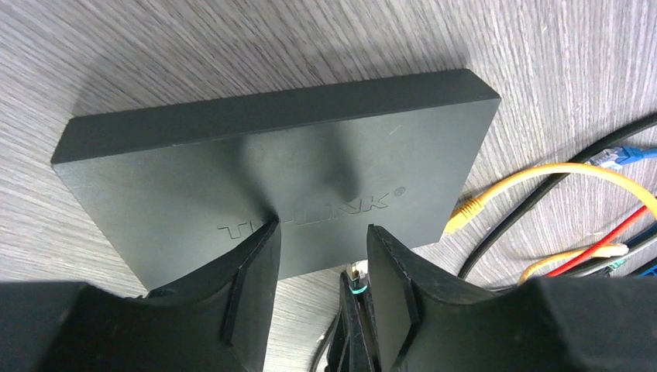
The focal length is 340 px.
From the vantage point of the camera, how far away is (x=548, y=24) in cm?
14.3

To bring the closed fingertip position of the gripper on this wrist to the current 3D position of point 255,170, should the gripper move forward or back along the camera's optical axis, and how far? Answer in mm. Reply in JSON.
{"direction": "back", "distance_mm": 26}

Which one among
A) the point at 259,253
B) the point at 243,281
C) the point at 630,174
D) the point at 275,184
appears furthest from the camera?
the point at 630,174

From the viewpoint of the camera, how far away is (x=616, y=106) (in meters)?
0.197

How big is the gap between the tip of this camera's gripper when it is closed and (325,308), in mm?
161

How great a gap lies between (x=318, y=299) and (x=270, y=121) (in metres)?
0.191

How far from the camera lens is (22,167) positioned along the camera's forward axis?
0.124 m

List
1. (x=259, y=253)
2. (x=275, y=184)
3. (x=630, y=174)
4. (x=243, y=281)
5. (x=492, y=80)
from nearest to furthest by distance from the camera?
(x=243, y=281) < (x=259, y=253) < (x=275, y=184) < (x=492, y=80) < (x=630, y=174)

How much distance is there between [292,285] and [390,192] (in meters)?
0.124

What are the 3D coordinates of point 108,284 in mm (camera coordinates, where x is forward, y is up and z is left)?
(186, -55, 123)

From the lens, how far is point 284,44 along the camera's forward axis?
119 millimetres

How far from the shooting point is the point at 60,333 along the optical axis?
0.031 meters

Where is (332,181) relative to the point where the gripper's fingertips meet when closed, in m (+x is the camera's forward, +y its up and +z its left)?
(-0.011, 0.020, -0.005)

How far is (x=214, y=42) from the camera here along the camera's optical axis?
0.112 m

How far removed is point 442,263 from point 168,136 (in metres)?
0.247

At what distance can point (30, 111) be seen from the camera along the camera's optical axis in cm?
11.1

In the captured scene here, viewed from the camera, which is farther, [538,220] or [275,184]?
[538,220]

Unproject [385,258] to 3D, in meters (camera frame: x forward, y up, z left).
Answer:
(0.099, -0.021, -0.017)

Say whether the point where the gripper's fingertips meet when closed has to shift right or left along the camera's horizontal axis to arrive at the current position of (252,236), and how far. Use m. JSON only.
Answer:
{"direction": "left", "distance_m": 0.024}

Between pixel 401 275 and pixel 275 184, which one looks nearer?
pixel 401 275

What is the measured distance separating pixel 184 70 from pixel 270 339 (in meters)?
0.256

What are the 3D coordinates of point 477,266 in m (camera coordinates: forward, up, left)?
(0.313, -0.075, -0.140)

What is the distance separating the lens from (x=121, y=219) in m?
0.121

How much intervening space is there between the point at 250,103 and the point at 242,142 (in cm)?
2.0

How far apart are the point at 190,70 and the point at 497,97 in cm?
11.6

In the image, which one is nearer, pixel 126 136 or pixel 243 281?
pixel 243 281

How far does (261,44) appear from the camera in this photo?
117 millimetres
